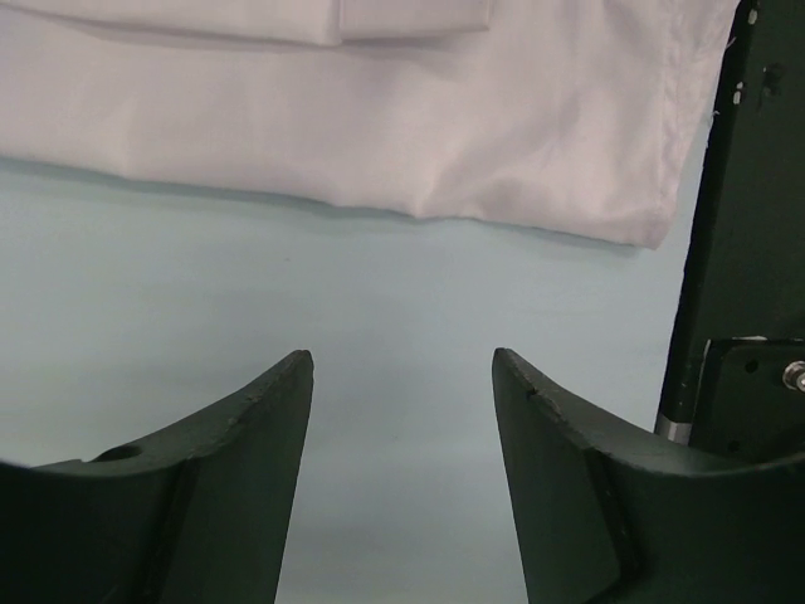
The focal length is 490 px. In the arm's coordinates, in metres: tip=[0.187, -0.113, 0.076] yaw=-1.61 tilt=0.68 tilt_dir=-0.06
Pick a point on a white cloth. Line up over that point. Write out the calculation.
White cloth: pixel (555, 118)
Going straight down, the gripper lands at: (399, 311)
Error right in the image ≈ 0.063 m
Error up in the image ≈ 0.077 m
Image right, in the arm's axes = (cos(yaw), sin(yaw)) = (cos(-1.61), sin(-1.61)) = (-0.039, -0.999)
Image up, in the arm's axes = (-sin(yaw), cos(yaw)) = (0.999, -0.039)
Move = error right × image right + error up × image up = 0.063 × (-0.039, -0.999) + 0.077 × (0.999, -0.039) = (0.074, -0.066) m
Target = tip + move = (0.187, -0.113) + (0.074, -0.066) = (0.261, -0.179) m
Length of the move = √(0.074² + (-0.066)²) = 0.099 m
Lined up before moving (within 0.02 m)? 0.099 ≥ 0.02, so no
